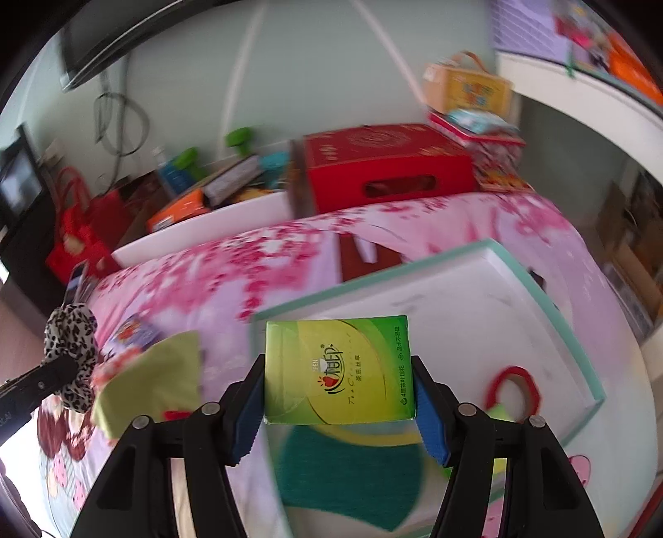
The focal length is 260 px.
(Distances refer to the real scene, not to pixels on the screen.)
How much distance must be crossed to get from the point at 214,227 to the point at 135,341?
231 millimetres

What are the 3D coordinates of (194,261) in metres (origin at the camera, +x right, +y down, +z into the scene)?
(-0.224, -0.049, 0.361)

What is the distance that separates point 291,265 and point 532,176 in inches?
38.72

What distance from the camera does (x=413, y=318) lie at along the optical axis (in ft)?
0.81

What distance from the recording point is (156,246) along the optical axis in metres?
0.40

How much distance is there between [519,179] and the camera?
446 mm

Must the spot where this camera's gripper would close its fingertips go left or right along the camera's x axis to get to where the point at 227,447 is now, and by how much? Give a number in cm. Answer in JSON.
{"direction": "left", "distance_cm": 3.3}

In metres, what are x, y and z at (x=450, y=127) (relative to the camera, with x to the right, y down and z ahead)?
(0.263, -0.380, 0.454)

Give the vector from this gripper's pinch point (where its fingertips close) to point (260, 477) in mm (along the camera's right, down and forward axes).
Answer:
(-66, 122, 40)

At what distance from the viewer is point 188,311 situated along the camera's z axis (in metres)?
0.30

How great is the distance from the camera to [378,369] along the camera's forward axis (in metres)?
0.10

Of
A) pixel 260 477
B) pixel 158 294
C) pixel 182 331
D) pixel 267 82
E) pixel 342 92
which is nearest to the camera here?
pixel 260 477

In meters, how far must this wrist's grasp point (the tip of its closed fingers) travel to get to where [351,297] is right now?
0.14

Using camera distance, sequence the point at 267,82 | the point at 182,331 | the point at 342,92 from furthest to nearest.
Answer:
the point at 342,92 > the point at 267,82 > the point at 182,331

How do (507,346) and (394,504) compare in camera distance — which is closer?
(394,504)

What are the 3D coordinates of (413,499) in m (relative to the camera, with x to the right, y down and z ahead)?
(0.050, 0.133, 0.118)

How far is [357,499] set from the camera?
0.406 feet

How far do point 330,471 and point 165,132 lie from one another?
786mm

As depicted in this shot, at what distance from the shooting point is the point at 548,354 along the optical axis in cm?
18.7

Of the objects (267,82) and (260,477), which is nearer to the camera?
(260,477)

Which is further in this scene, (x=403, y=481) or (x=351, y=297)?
(x=351, y=297)

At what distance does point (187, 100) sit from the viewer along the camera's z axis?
1.395ft

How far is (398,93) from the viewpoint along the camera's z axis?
49.6 centimetres

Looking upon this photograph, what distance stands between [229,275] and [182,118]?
517mm

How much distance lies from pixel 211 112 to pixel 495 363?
0.75m

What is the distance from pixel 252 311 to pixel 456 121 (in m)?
0.57

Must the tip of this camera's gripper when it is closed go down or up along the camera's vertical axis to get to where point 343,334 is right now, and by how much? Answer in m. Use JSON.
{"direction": "up", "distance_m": 0.019}
